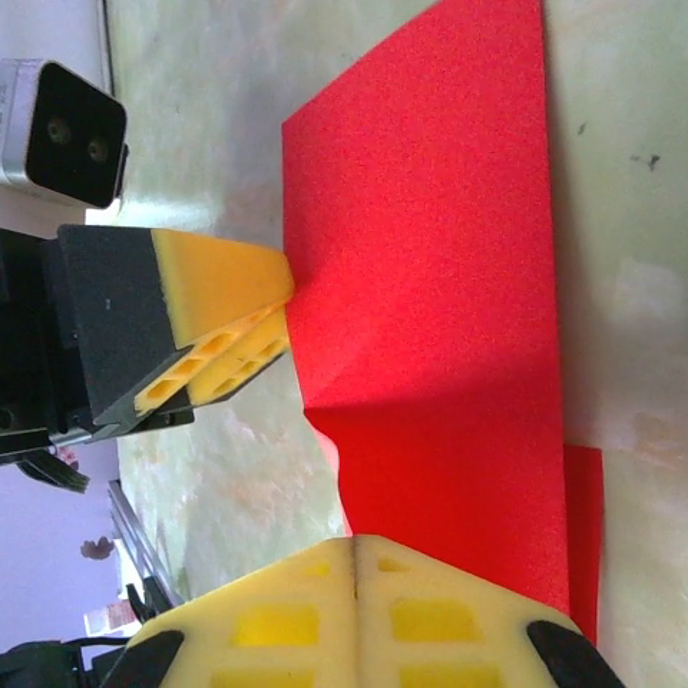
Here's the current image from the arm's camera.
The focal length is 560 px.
**How much must you move, and which ways, to put your fingers on the red sheet at (420, 228)?**
Right: 1.8cm, up: 4.0cm, forward: 7.2cm

